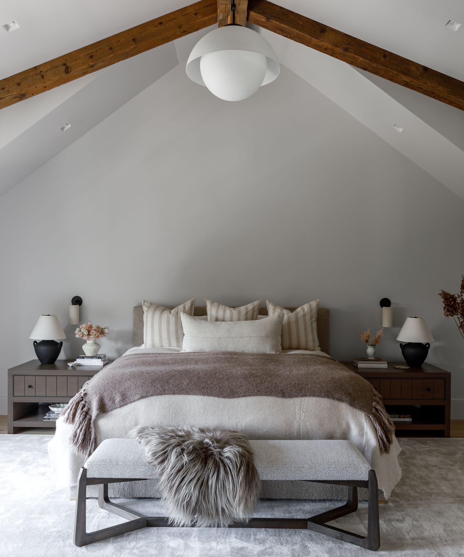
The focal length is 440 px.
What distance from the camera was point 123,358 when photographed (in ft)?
10.7

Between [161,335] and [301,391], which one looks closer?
[301,391]

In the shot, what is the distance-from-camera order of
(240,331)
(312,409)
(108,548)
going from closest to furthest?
1. (108,548)
2. (312,409)
3. (240,331)

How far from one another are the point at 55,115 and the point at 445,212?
11.6ft

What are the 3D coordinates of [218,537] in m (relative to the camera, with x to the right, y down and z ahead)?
(-0.06, 1.25, 2.13)

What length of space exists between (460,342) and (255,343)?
6.94 feet

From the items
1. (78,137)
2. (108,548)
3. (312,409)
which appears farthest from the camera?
(78,137)

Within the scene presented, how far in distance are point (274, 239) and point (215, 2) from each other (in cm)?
201

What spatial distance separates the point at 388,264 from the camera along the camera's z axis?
4.23m

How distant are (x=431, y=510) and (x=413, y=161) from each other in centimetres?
304

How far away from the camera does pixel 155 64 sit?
3.99 m

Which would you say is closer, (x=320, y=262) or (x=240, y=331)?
(x=240, y=331)

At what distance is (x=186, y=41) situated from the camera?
387 centimetres

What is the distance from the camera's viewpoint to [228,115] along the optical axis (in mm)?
4301

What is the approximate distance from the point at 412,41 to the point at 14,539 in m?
3.55

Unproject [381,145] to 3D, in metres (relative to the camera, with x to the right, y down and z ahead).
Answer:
(1.43, -1.27, 4.23)

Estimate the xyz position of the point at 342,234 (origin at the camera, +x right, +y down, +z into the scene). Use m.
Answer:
(1.06, -0.42, 4.25)

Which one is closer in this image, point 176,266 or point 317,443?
point 317,443

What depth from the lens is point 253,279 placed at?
4.27 m

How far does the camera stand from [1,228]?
4.22 metres

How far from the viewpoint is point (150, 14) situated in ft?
10.1

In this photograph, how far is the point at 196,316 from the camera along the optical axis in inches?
163

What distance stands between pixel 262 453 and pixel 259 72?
1858 millimetres
